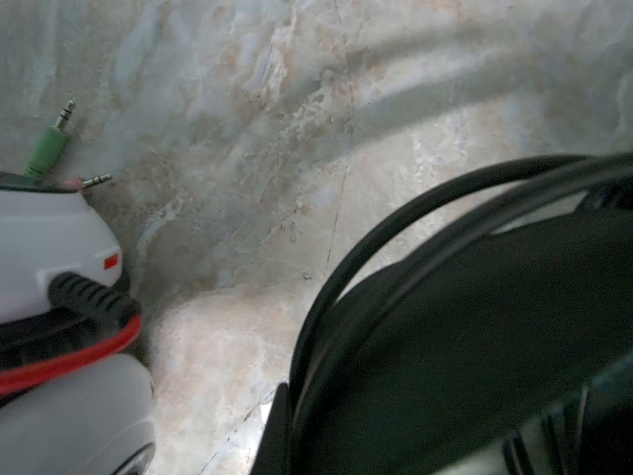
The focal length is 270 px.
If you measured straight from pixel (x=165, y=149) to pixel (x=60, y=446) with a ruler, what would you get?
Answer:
~111 millimeters
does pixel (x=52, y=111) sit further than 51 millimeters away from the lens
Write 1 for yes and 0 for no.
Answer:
1
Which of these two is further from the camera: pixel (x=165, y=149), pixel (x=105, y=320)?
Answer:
Pixel (x=165, y=149) sits farther back.
